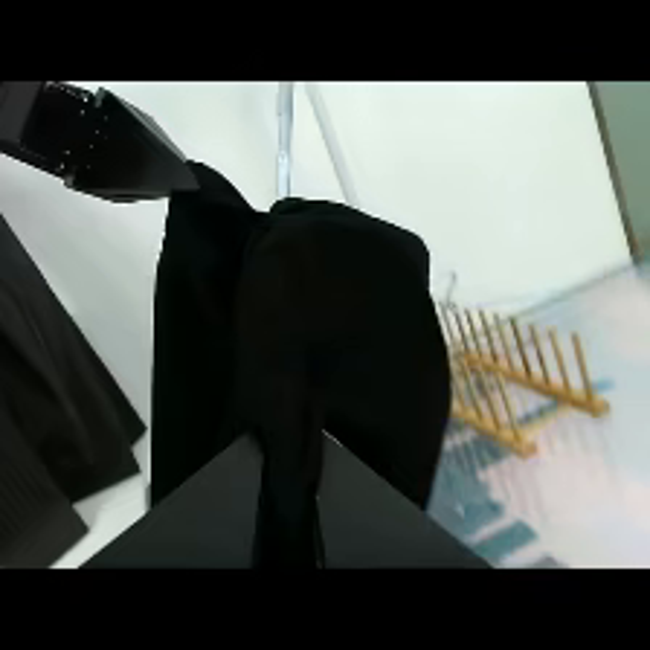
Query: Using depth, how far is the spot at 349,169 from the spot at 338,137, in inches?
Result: Approximately 2.2 in.
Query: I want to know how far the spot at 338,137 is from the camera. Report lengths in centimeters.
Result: 113.8 cm from the camera.
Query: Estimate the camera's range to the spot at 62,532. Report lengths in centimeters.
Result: Its depth is about 96.3 cm.
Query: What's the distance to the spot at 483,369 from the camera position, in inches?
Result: About 40.6 in.
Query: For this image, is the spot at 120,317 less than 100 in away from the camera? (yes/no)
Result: Yes.
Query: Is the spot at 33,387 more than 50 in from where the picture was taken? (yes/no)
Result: No.
